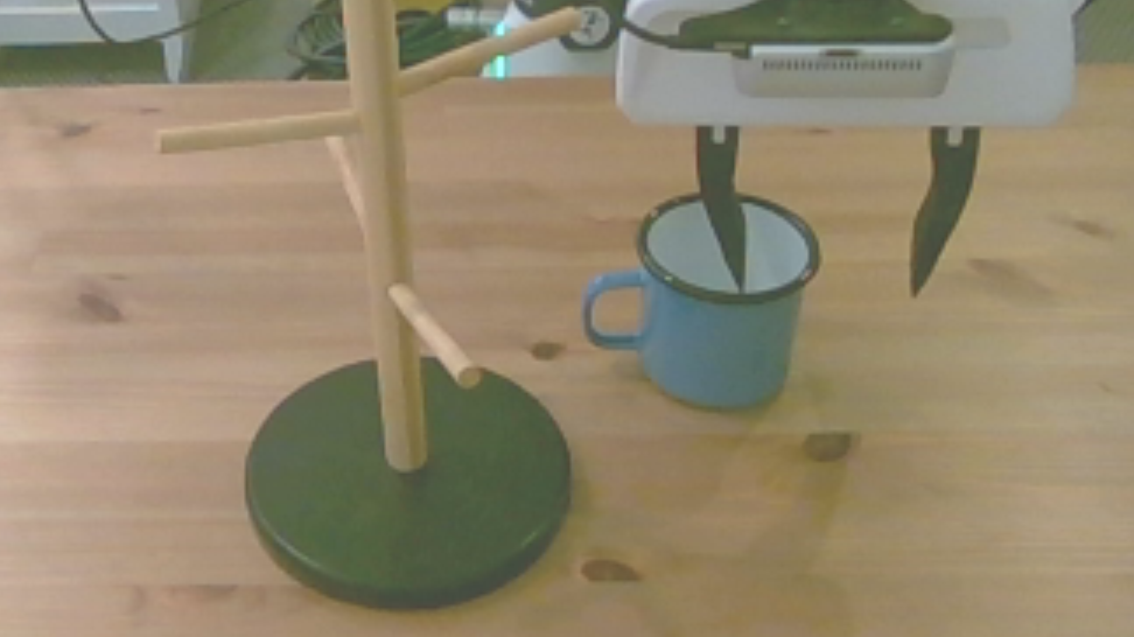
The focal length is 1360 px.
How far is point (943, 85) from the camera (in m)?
0.60
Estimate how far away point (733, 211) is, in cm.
66.6
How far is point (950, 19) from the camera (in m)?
0.59
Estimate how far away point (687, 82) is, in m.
0.63
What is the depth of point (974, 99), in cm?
59.9
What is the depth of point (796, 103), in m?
0.62
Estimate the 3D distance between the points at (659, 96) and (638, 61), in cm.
2.1
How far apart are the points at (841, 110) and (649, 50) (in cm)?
9.1
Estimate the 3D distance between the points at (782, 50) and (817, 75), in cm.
2.0
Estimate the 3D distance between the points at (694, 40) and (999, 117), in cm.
13.6
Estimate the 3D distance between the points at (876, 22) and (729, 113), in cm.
7.7
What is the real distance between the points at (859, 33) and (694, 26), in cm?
7.1
